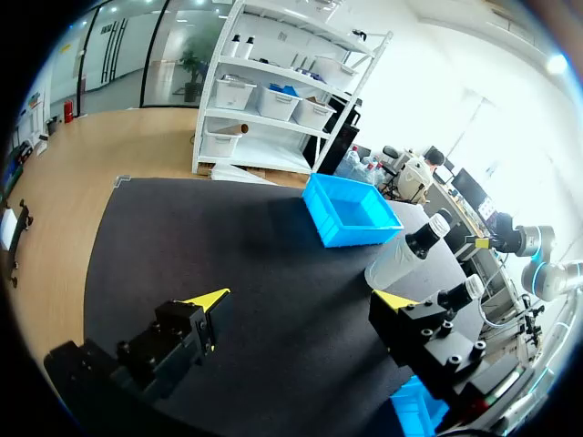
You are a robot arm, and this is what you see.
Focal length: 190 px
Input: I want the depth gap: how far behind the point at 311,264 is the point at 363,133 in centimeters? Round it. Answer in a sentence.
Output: The point at 363,133 is farther by 192 centimeters.
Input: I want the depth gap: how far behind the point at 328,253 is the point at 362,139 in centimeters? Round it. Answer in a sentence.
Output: The point at 362,139 is farther by 196 centimeters.
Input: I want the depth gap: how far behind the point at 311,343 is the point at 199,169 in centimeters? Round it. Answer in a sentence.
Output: The point at 199,169 is farther by 121 centimeters.
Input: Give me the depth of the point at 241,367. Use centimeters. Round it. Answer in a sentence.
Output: That's 19 centimeters.
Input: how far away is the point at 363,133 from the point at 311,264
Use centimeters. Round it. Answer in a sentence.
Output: I get 244 centimeters.
